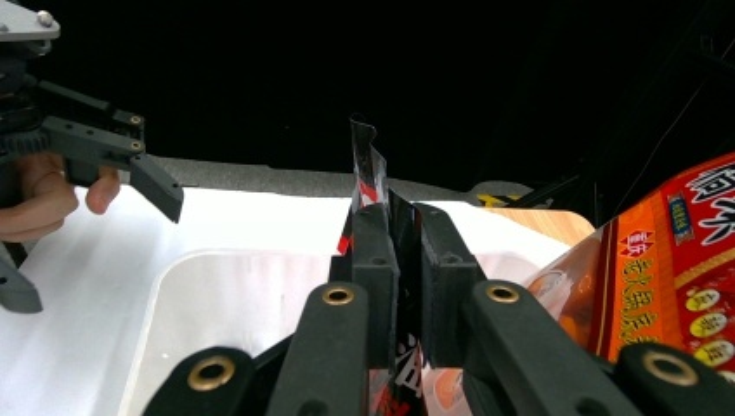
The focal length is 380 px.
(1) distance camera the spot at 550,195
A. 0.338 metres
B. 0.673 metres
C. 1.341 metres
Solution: C.
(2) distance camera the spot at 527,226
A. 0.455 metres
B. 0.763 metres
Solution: A.
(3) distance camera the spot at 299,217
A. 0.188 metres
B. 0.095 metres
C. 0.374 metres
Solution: C.
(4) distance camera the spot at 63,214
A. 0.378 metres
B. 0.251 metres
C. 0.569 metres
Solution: B.
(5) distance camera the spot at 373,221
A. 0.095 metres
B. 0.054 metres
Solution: A.
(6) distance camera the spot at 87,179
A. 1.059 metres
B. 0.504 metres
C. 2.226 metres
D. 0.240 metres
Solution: D.
